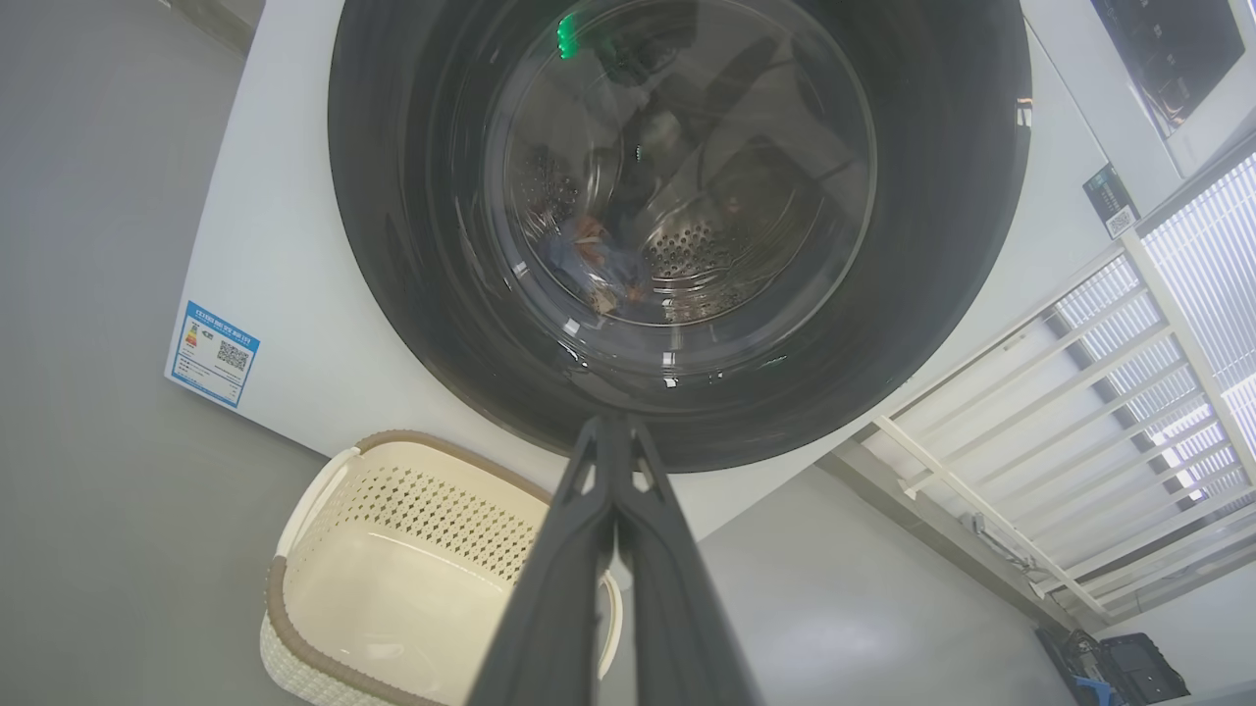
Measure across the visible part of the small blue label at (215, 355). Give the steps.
Real size ≈ 6.8 cm
Edge pixels: (180, 339), (248, 371)
Apparent size = sqrt((248 - 180)^2 + (371 - 339)^2) = 75 px
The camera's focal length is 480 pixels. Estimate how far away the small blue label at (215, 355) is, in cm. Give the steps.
Distance from the camera = focal length * real size / apparent size = 480 * 6.8 / 75 = 43.5 cm
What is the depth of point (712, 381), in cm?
43.1
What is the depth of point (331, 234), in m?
0.375
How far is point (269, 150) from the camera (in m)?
0.342
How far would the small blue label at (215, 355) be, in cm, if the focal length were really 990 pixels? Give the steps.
Distance from the camera = focal length * real size / apparent size = 990 * 6.8 / 75 = 89.8 cm
